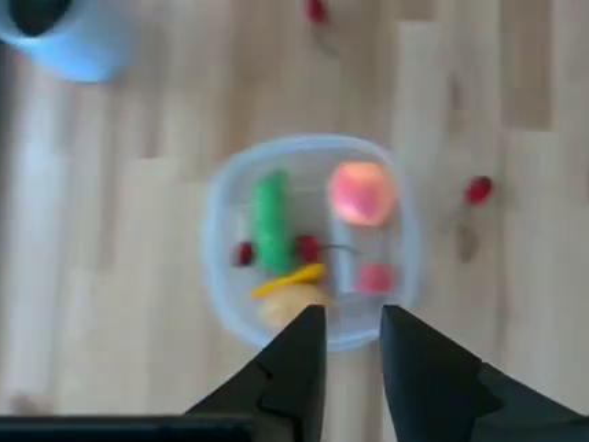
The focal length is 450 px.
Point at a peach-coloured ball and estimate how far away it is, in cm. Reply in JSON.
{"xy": [361, 183], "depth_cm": 34.0}
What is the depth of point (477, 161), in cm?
37.6
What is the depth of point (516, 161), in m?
0.37
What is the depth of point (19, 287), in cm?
43.1
